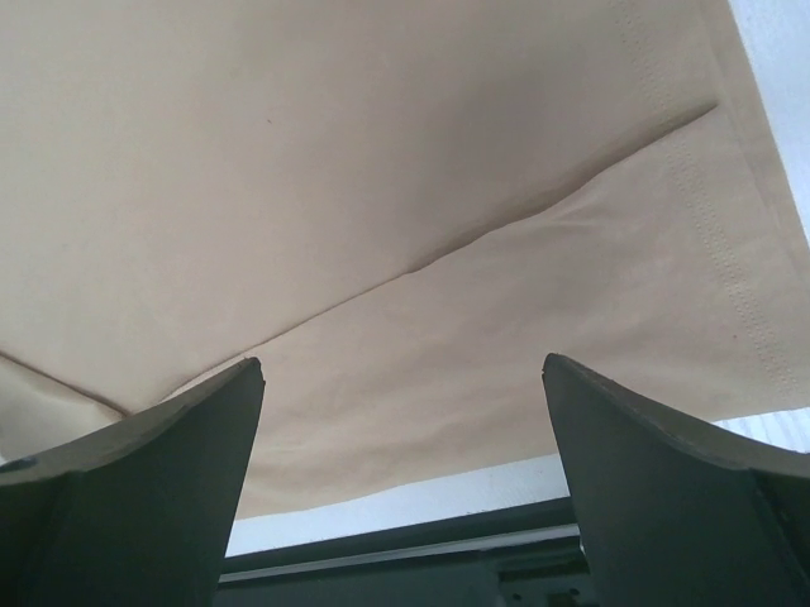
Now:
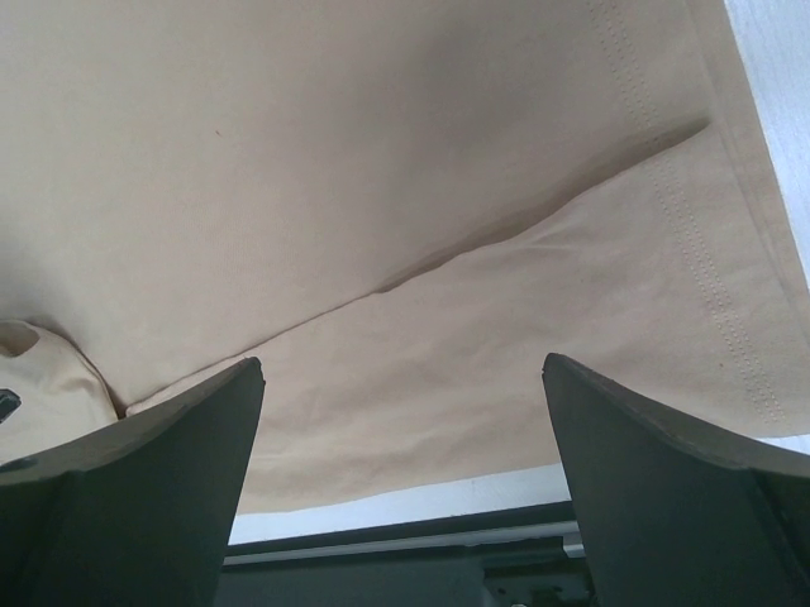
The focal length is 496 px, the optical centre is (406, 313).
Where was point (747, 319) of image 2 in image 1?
[758, 291]
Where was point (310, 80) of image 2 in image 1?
[357, 71]
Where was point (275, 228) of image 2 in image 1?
[313, 211]
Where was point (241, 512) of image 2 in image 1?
[254, 513]
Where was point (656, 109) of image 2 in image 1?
[669, 92]
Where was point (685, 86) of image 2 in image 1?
[695, 71]
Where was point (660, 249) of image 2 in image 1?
[675, 224]
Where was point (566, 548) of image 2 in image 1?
[584, 545]
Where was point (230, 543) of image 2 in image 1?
[237, 548]
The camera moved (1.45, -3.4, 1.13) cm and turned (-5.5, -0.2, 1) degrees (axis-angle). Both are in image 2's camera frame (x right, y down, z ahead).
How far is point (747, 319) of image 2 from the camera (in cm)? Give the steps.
Match in image 1: (758, 291)
Lens distortion: small
With the camera's turn undone = (758, 291) rotated by (5.5, 0.2, -1) degrees = (763, 237)
Shift in y = 237 − 319 = -82 px
Pixels from centre = 237 − 313 = -76 px
Depth = (focal length × move down − pixels from centre × move ahead) / shift = (496 × (-3.4) − (-76) × 1.13) / (-82) = (-1686.4 − (-85.88)) / (-82) = -1600.52 / (-82) = 19.5 cm
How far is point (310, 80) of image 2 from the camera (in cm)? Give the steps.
Match in image 1: (357, 71)
Lens distortion: small
With the camera's turn undone = (357, 71) rotated by (5.5, 0.2, -1) degrees = (351, 10)
Shift in y = 10 − 80 = -70 px
Pixels from centre = 10 − 313 = -303 px
Depth = (focal length × move down − pixels from centre × move ahead) / shift = (496 × (-3.4) − (-303) × 1.13) / (-70) = (-1686.4 − (-342.39)) / (-70) = -1344.01 / (-70) = 19.2 cm
